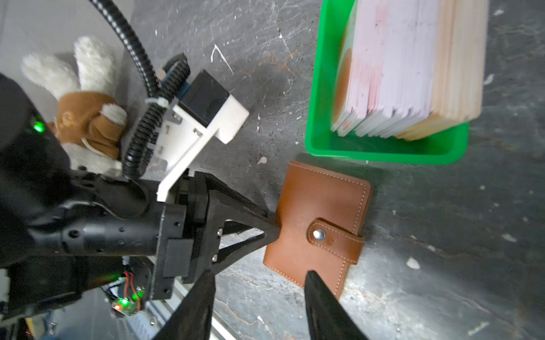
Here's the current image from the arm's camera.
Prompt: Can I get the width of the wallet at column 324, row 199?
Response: Somewhere near 0.08m.

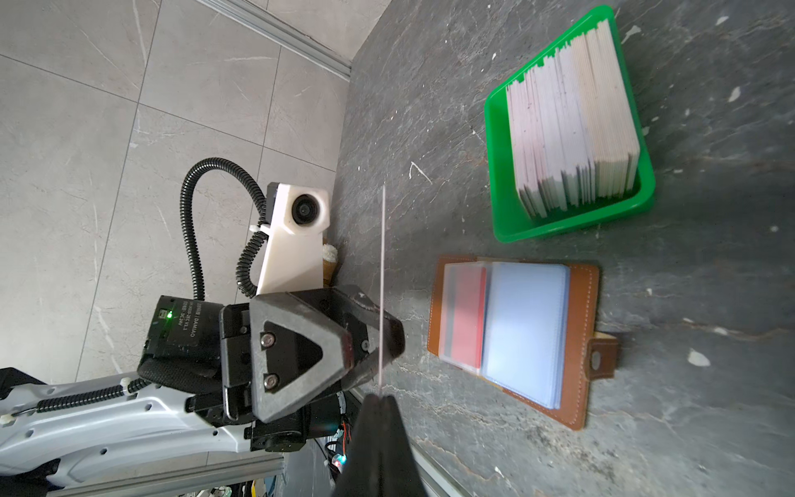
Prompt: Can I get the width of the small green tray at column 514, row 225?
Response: Somewhere near 0.10m.

